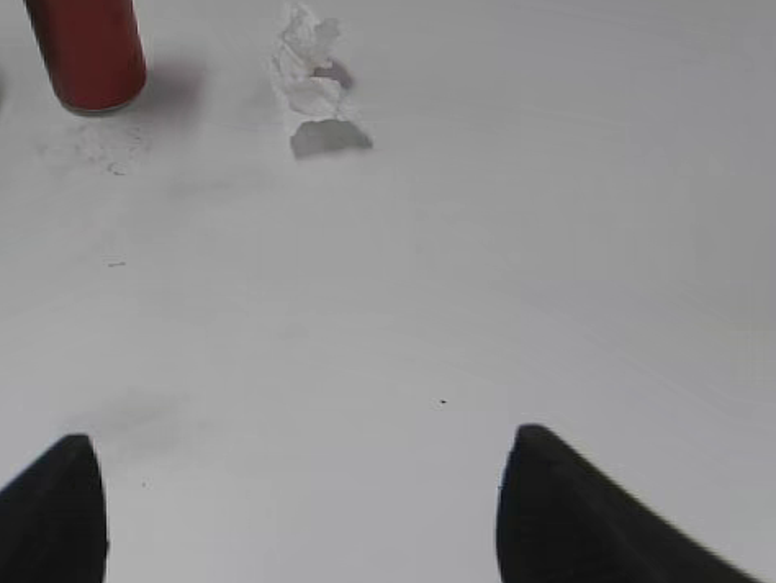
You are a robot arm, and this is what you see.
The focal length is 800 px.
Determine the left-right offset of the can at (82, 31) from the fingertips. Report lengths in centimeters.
Looks like 10 cm left.

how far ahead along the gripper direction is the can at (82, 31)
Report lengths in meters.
Still 0.33 m.

